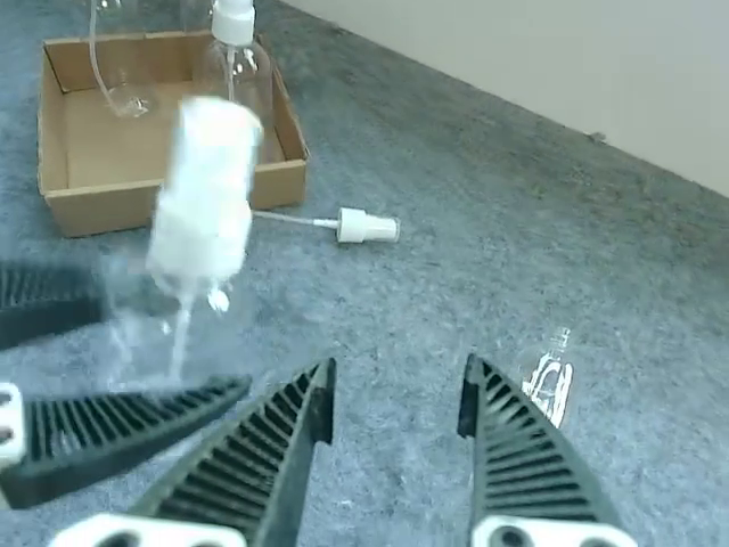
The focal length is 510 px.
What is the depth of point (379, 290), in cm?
33.4
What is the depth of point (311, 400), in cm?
11.5
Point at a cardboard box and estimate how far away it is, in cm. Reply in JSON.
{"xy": [103, 162], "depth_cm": 35.4}
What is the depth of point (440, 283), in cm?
34.5
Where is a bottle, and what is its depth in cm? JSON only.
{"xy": [117, 63], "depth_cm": 35.7}
